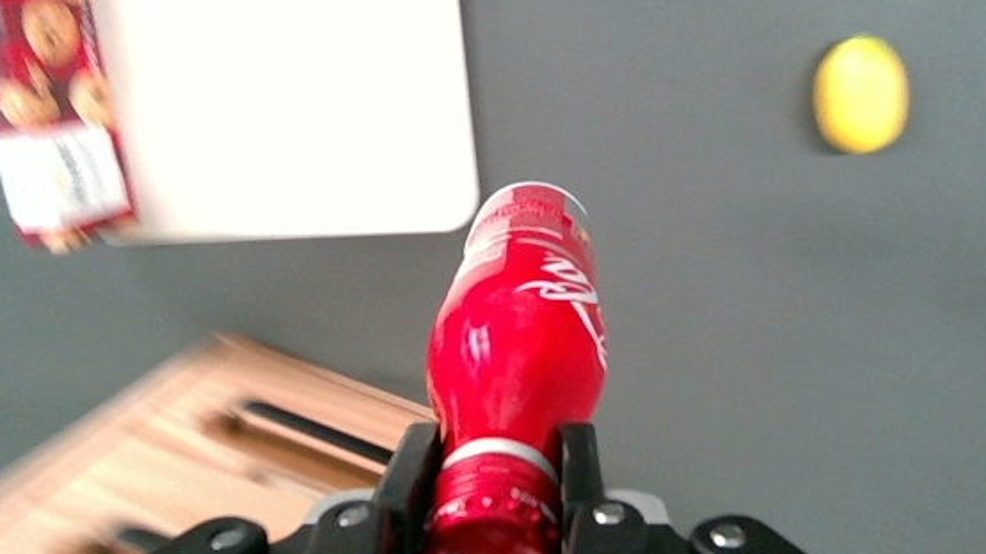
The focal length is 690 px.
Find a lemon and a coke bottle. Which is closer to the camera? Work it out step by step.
Lemon: at (860, 94), depth ~ 48.6 cm
Coke bottle: at (517, 332), depth ~ 15.8 cm
Compare the depths: 15.8 < 48.6
Closer to the camera: coke bottle
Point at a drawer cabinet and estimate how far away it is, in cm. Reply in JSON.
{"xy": [171, 459], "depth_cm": 50.3}
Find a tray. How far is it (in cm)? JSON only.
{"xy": [278, 66], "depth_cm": 56.0}
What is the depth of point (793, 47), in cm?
51.4
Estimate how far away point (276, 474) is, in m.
0.52
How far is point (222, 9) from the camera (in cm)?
55.2
